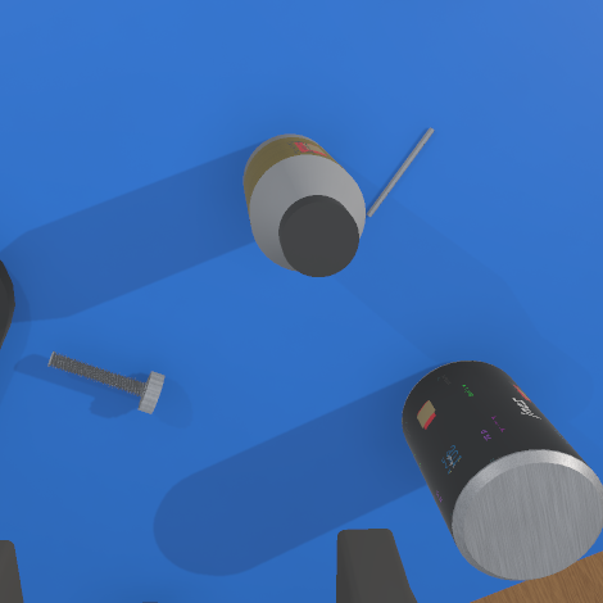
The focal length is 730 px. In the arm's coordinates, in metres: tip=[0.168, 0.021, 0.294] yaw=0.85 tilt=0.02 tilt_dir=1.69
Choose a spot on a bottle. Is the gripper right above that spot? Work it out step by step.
Bottle: at (303, 205)
Spot straight below the gripper: (206, 187)
Error right in the picture ≈ 0.039 m
Error up in the picture ≈ 0.016 m (measured in the arm's xy plane; from this camera angle, the point appears below the landing spot)
Picture right, in the arm's axes = (cos(yaw), sin(yaw)) = (cos(0.85), sin(0.85)) = (0.660, 0.751)
Picture up, in the arm's axes = (-sin(yaw), cos(yaw)) = (-0.751, 0.660)
Move = error right * picture right + error up * picture up = 0.039 * (0.660, 0.751) + 0.016 * (-0.751, 0.660) = (0.014, 0.040) m
Goal = tip + move = (0.168, 0.021) + (0.014, 0.040) = (0.182, 0.061) m
Length of the move = sqrt(0.014^2 + 0.040^2) = 0.042 m
Lined up (within 0.02 m)? 0.042 >= 0.02, so no
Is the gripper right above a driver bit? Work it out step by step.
Driver bit: at (400, 172)
Spot straight below the gripper: (206, 187)
Error right in the picture ≈ 0.107 m
Error up in the picture ≈ 0.004 m
Picture right, in the arm's axes = (cos(yaw), sin(yaw)) = (cos(0.85), sin(0.85)) = (0.660, 0.751)
Picture up, in the arm's axes = (-sin(yaw), cos(yaw)) = (-0.751, 0.660)
Move = error right * picture right + error up * picture up = 0.107 * (0.660, 0.751) + 0.004 * (-0.751, 0.660) = (0.068, 0.083) m
Goal = tip + move = (0.168, 0.021) + (0.068, 0.083) = (0.236, 0.104) m
Length of the move = sqrt(0.068^2 + 0.083^2) = 0.107 m
Lined up (within 0.02 m)? 0.107 >= 0.02, so no
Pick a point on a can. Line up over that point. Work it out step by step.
Can: at (502, 472)
Spot straight below the gripper: (206, 187)
Error right in the picture ≈ 0.133 m
Error up in the picture ≈ -0.118 m
Picture right, in the arm's axes = (cos(yaw), sin(yaw)) = (cos(0.85), sin(0.85)) = (0.660, 0.751)
Picture up, in the arm's axes = (-sin(yaw), cos(yaw)) = (-0.751, 0.660)
Move = error right * picture right + error up * picture up = 0.133 * (0.660, 0.751) + (-0.118) * (-0.751, 0.660) = (0.176, 0.022) m
Goal = tip + move = (0.168, 0.021) + (0.176, 0.022) = (0.344, 0.043) m
Length of the move = sqrt(0.176^2 + 0.022^2) = 0.177 m
Lined up to begin with (within 0.02 m)? 0.177 >= 0.02, so no
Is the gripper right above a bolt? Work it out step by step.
Bolt: at (114, 380)
Spot straight below the gripper: (206, 187)
Error right in the picture ≈ -0.059 m
Error up in the picture ≈ -0.107 m
Picture right, in the arm's axes = (cos(yaw), sin(yaw)) = (cos(0.85), sin(0.85)) = (0.660, 0.751)
Picture up, in the arm's axes = (-sin(yaw), cos(yaw)) = (-0.751, 0.660)
Move = error right * picture right + error up * picture up = -0.059 * (0.660, 0.751) + (-0.107) * (-0.751, 0.660) = (0.041, -0.115) m
Goal = tip + move = (0.168, 0.021) + (0.041, -0.115) = (0.209, -0.094) m
Length of the move = sqrt(0.041^2 + (-0.115)^2) = 0.122 m
Lined up (within 0.02 m)? 0.122 >= 0.02, so no
